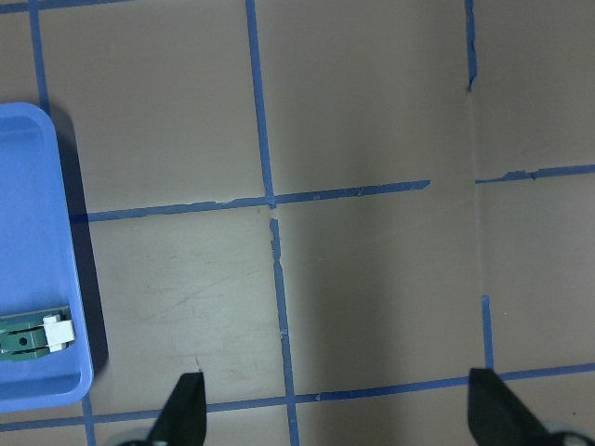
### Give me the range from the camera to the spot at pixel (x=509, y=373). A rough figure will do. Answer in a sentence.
It's about 515 millimetres away.

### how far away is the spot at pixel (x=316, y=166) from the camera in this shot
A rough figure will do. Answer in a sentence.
That's 489 millimetres.

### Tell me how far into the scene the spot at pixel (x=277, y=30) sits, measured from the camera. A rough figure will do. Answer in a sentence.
The spot at pixel (x=277, y=30) sits about 476 millimetres away.

